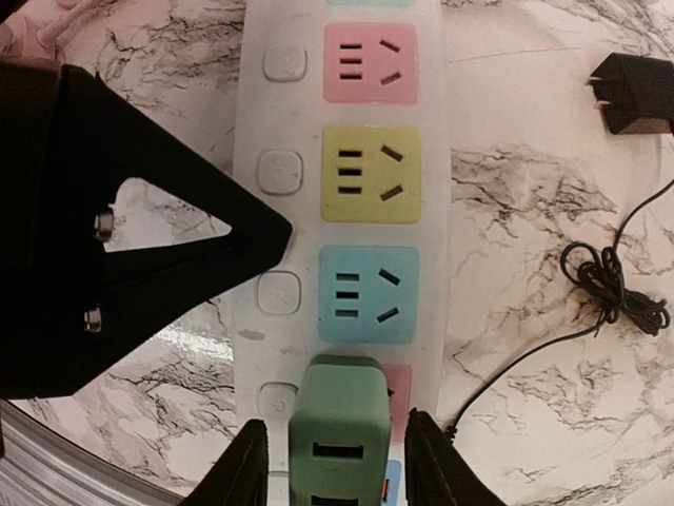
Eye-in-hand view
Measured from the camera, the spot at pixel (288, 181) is 4.8 inches away.
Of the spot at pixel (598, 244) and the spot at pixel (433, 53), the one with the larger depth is the spot at pixel (598, 244).
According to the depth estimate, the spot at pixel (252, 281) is 4.9 inches from the camera.
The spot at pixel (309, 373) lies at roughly 4.2 inches from the camera.
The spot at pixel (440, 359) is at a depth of 4.8 inches.
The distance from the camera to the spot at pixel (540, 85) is 5.6 inches.
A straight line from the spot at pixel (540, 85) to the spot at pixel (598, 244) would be 3.2 inches long.
